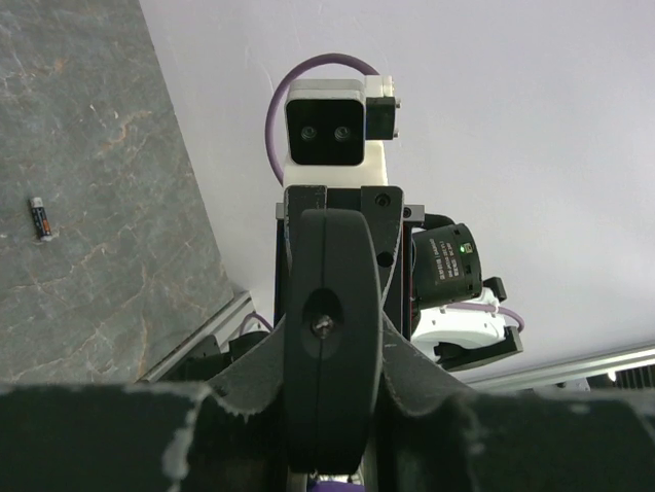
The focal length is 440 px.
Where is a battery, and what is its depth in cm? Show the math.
Position in the image: (36, 206)
Opposite edges: (33, 197), (46, 241)
Size in the image = √((46 - 33)² + (241 - 197)²) = 46 px
True size ≈ 4.2 cm
Distance = focal length × true size / size in the image = 440 × 4.2 / 46 = 40.2 cm
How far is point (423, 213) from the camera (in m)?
0.243
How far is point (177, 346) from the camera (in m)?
0.605
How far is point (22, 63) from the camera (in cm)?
45.1
